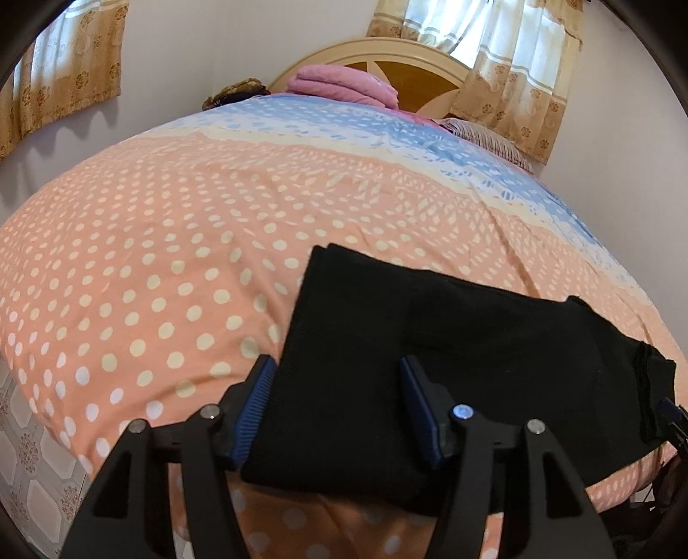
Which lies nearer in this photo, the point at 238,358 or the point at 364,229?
the point at 238,358

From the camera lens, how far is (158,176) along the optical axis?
224mm

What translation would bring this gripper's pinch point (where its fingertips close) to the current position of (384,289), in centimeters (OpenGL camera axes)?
(2.6, 3.7, -0.7)

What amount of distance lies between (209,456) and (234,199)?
0.684 ft

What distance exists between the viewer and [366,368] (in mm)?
109

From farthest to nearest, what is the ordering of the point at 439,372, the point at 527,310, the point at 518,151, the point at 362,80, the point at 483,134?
the point at 518,151 → the point at 483,134 → the point at 362,80 → the point at 527,310 → the point at 439,372

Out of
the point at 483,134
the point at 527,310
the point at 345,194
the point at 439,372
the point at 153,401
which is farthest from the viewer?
the point at 483,134

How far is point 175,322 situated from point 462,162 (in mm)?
674

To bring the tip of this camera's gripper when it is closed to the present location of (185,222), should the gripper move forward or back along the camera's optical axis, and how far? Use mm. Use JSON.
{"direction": "forward", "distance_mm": 45}

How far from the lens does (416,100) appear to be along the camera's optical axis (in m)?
1.315

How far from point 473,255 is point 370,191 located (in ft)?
0.425

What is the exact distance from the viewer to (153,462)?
51 millimetres

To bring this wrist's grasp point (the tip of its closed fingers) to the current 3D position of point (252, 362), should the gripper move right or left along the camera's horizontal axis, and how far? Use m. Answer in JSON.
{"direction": "left", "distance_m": 0.039}

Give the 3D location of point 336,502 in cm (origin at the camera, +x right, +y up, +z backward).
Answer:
(0.0, -8.2, -8.0)

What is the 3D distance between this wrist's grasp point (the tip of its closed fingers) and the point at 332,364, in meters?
0.023

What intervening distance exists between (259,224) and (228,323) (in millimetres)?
91

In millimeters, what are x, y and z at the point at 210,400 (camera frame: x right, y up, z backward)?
(-55, -47, -100)

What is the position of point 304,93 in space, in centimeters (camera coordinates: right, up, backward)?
(-16.6, 104.5, -107.5)

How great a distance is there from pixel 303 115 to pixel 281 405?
70.0 cm

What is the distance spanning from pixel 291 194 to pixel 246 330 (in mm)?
154

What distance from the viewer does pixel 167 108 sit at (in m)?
1.070

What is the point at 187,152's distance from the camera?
0.282 meters

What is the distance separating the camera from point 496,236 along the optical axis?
280mm

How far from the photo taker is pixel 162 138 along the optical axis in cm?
32.9

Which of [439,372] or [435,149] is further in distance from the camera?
[435,149]

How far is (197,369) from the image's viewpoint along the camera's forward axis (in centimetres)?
10.8
